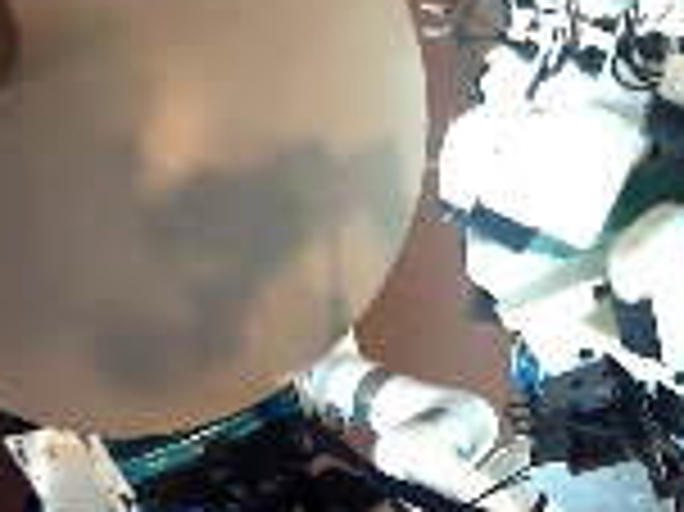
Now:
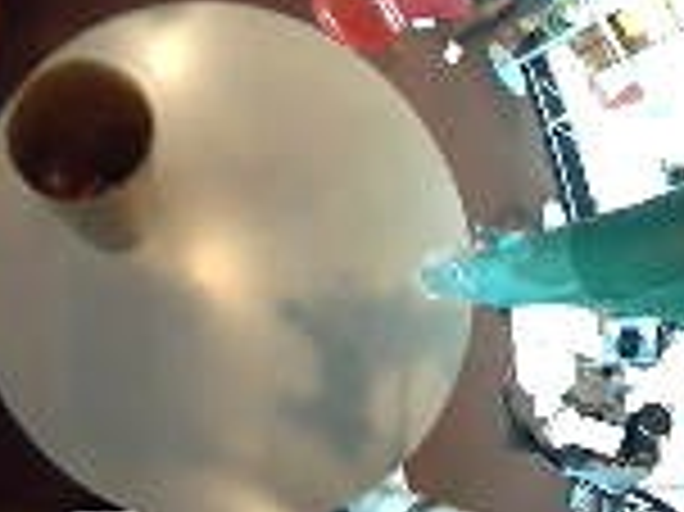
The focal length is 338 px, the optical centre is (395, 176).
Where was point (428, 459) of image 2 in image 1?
[380, 320]
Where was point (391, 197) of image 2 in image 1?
[334, 19]
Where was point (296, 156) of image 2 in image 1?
out of view
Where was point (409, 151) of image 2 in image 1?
out of view
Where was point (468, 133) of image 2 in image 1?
out of view
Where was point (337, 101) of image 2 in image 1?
out of view
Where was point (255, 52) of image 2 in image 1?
out of view
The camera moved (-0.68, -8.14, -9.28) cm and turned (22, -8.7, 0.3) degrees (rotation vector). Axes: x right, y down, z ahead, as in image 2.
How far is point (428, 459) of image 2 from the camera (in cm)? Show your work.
Same point in image 1: (380, 320)
Lens distortion: too large to triangulate
Depth by eye ≈ 128.4 cm
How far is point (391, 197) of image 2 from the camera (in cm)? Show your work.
Same point in image 1: (334, 19)
Lens distortion: too large to triangulate
Depth by eye ≈ 67.3 cm
